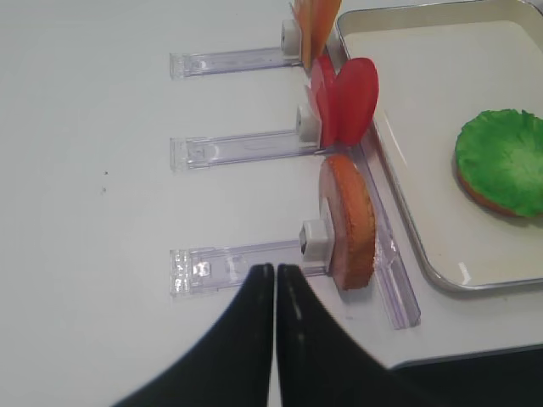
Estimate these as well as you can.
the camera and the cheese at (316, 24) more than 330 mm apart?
yes

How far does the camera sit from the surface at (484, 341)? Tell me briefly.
I'd say 305 mm.

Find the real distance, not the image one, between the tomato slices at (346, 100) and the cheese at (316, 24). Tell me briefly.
My estimate is 107 mm.

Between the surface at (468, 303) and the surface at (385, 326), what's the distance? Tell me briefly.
Approximately 68 mm.

